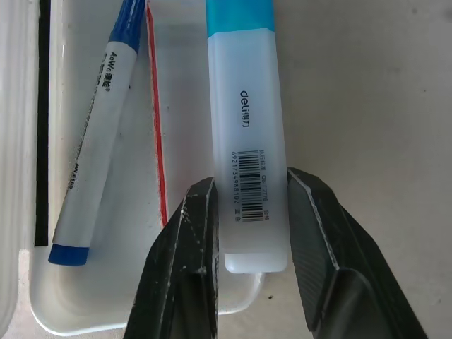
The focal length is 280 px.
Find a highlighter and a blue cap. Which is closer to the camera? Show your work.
Highlighter: at (246, 134), depth ≈ 9.3 cm
Blue cap: at (128, 27), depth ≈ 12.5 cm
Comparison: 9.3 < 12.5
Closer to the camera: highlighter
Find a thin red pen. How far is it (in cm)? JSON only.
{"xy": [157, 134], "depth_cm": 12.0}
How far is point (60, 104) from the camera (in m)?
0.125
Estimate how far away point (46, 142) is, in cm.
12.4
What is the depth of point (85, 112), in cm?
12.5
